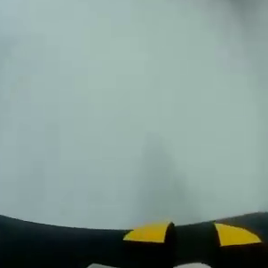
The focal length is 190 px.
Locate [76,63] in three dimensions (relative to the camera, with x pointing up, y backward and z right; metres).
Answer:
(0.233, -0.595, -0.210)

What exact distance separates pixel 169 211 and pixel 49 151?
0.429 meters

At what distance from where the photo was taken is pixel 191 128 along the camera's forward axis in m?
0.686

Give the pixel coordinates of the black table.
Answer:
(10, 256)

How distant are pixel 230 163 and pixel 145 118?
0.409 m

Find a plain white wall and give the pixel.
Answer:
(125, 78)

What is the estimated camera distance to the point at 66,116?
0.553m

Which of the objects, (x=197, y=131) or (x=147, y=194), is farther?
(x=197, y=131)

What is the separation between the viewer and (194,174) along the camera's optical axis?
65.0 centimetres

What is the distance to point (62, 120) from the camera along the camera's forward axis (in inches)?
21.52

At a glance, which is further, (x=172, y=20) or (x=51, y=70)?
(x=172, y=20)

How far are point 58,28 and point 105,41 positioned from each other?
0.656ft

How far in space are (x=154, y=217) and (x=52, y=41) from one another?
694 mm

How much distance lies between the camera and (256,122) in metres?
0.804

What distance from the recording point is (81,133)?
0.562 meters

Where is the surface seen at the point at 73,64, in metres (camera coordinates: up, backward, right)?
(0.229, -0.591, -0.218)

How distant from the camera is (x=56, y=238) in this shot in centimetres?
36.5

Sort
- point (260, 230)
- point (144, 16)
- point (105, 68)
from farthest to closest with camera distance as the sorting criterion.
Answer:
point (144, 16), point (105, 68), point (260, 230)

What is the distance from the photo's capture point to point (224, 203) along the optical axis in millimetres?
658
